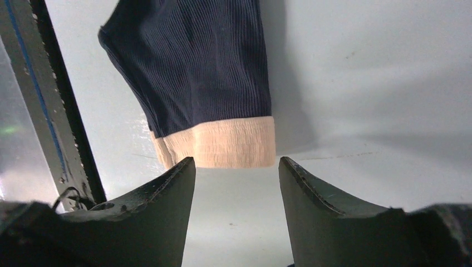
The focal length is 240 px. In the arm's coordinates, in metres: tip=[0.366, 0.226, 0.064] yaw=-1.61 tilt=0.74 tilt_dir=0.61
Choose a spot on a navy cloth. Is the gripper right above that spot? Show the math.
Navy cloth: at (184, 45)
Going straight down, the gripper lands at: (255, 148)
Gap right in the image ~ -0.073 m
Gap up in the image ~ 0.070 m
Image right, in the arm's axes = (cos(yaw), sin(yaw)) = (cos(-1.61), sin(-1.61)) = (-0.039, -0.999)
Image up, in the arm's axes = (-sin(yaw), cos(yaw)) = (0.999, -0.039)
Move = gap right * image right + gap up * image up = -0.073 * (-0.039, -0.999) + 0.070 * (0.999, -0.039) = (0.073, 0.070) m
New position = tip + move = (0.366, 0.226) + (0.073, 0.070) = (0.439, 0.296) m
Length of the move = sqrt(0.073**2 + 0.070**2) = 0.101 m
Lined up (within 0.02 m)? 0.101 >= 0.02, so no
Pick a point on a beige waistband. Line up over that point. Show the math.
Beige waistband: at (228, 144)
Going straight down, the gripper lands at: (255, 148)
Gap right in the image ~ -0.020 m
Gap up in the image ~ 0.000 m
Image right, in the arm's axes = (cos(yaw), sin(yaw)) = (cos(-1.61), sin(-1.61)) = (-0.039, -0.999)
Image up, in the arm's axes = (-sin(yaw), cos(yaw)) = (0.999, -0.039)
Move = gap right * image right + gap up * image up = -0.020 * (-0.039, -0.999) + 0.000 * (0.999, -0.039) = (0.001, 0.020) m
New position = tip + move = (0.366, 0.226) + (0.001, 0.020) = (0.367, 0.246) m
Length of the move = sqrt(0.001**2 + 0.020**2) = 0.02002 m
Lined up already (within 0.02 m)? 0.02002 >= 0.02, so no
